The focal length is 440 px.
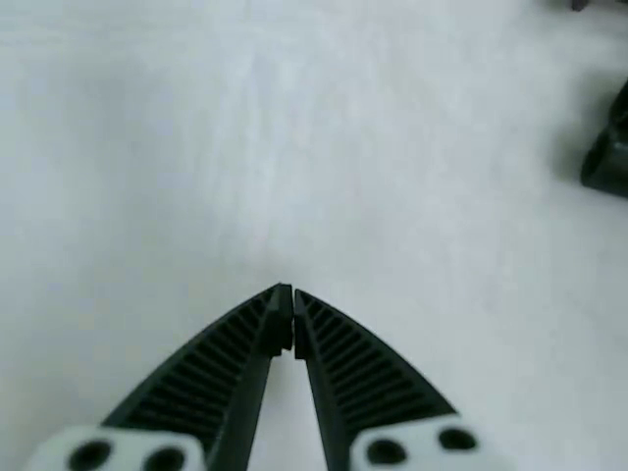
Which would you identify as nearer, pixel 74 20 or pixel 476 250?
pixel 476 250

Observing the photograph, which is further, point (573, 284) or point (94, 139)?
point (94, 139)

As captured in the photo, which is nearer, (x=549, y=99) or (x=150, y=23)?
(x=549, y=99)

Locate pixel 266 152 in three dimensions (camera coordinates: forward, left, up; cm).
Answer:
(15.1, 1.6, 2.8)

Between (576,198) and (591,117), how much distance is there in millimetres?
25

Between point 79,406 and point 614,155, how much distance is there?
0.18 m

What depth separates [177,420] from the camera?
83mm

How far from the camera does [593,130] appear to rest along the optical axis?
133 mm

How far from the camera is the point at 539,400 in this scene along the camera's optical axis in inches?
5.03

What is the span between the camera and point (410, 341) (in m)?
0.14

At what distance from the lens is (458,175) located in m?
0.14

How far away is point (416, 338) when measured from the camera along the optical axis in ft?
0.45

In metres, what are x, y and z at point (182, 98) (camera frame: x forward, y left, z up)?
(0.158, 0.047, 0.049)

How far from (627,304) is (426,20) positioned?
106 millimetres

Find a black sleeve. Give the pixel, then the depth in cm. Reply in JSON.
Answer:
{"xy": [607, 156], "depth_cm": 11.7}

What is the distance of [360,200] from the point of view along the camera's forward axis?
5.63 inches

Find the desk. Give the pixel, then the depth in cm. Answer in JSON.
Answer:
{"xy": [294, 148], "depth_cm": 14.9}

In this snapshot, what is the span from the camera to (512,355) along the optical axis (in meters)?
0.13

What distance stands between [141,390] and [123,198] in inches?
3.50
